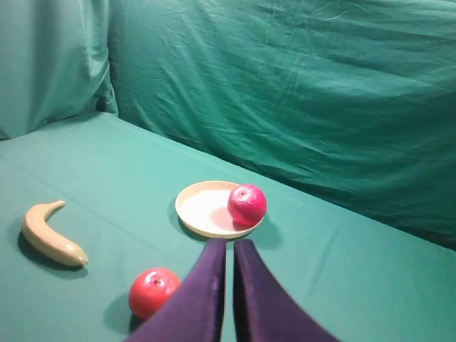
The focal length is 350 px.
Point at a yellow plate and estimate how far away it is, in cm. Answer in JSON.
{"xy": [198, 211], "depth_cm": 72.9}
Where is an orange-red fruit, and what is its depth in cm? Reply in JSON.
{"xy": [153, 292], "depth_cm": 48.4}
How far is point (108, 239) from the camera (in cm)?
64.2
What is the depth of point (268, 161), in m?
0.902
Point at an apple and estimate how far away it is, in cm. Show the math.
Position in the image: (247, 204)
Opposite edges: (238, 186), (256, 224)
Span in the image = sqrt((256 - 238)**2 + (224 - 186)**2) = 42 px
Physical span ~ 8.1 cm
Depth = focal length * physical span / span in the image = 350 * 8.1 / 42 = 67.5 cm
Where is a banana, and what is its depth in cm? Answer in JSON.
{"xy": [50, 236], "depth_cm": 58.7}
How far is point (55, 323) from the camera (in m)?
0.489
